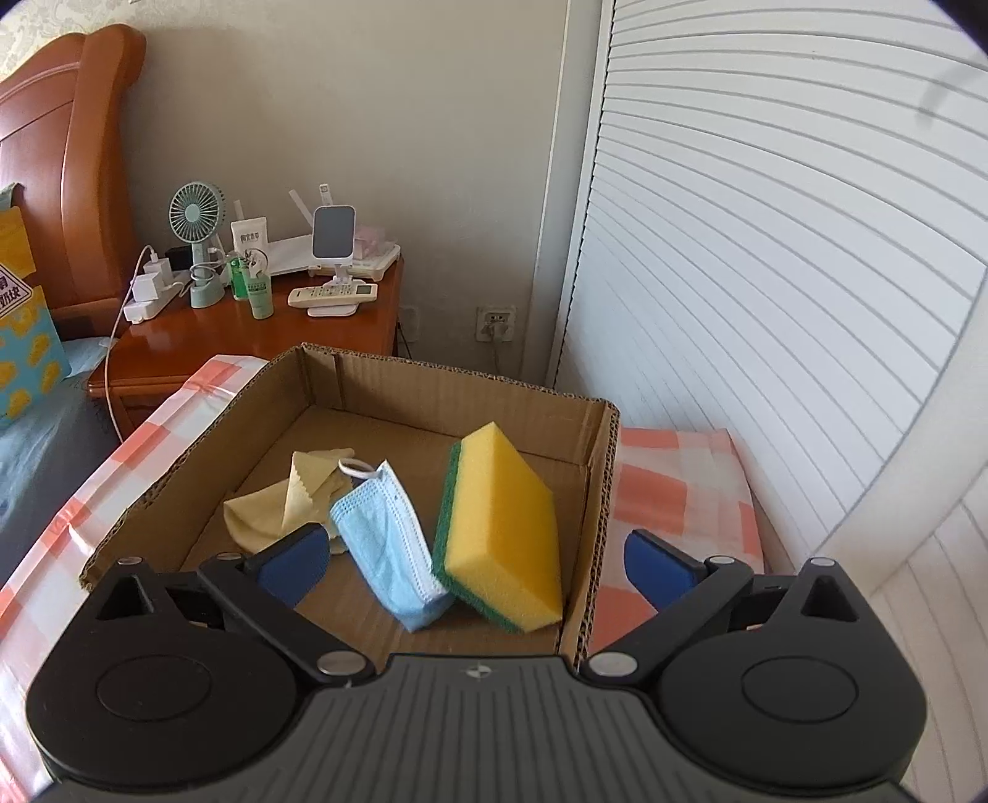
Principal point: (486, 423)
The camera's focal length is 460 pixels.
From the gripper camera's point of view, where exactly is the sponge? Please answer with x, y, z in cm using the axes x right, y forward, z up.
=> (0.7, 19.3, -5.6)
